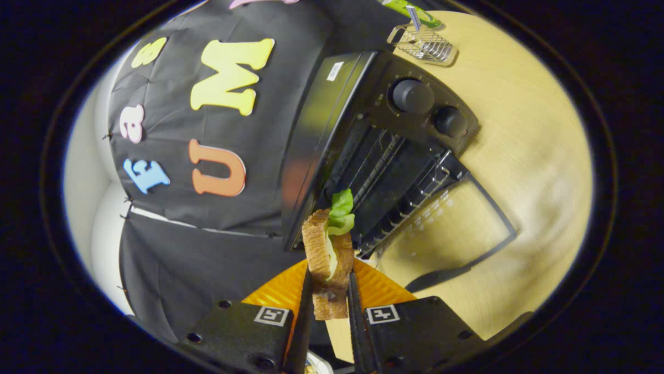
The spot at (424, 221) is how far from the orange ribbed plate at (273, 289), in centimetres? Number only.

27.8

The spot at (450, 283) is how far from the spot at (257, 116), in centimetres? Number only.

75.1

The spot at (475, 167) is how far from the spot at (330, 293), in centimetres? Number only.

26.0

